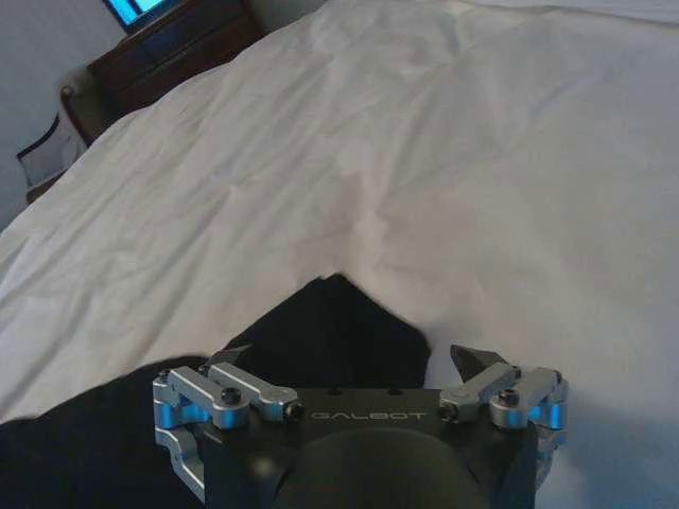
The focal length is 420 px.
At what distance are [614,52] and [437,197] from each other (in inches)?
7.62

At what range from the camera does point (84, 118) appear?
2.676 metres

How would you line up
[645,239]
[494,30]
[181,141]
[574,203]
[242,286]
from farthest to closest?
[181,141] → [494,30] → [242,286] → [574,203] → [645,239]

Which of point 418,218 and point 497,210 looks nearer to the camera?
point 497,210

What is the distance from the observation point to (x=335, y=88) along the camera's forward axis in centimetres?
61.2

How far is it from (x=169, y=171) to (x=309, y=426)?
2.194 feet

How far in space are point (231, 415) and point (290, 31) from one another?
1347 mm

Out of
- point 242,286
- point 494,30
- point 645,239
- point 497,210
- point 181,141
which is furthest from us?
point 181,141

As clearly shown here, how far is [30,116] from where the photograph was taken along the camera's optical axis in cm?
319.1

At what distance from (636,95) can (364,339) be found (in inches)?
10.03

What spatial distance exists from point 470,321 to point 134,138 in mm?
1196

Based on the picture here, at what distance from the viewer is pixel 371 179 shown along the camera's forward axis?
0.383 metres

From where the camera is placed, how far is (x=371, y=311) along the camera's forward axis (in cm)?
26.7

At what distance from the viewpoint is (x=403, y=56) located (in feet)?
1.885

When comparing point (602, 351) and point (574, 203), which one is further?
point (574, 203)

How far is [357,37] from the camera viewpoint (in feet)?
2.413

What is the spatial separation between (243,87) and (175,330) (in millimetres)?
719

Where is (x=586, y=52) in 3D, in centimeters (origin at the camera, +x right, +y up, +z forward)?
(21.9, 17.9, 35.5)

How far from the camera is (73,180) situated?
113.1 centimetres

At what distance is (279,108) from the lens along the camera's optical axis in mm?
662

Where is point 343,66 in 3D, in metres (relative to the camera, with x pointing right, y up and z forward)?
(0.015, 0.311, 0.667)

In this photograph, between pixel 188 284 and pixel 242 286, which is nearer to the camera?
pixel 242 286

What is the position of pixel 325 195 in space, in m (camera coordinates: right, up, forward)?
(-0.008, 0.061, 0.405)
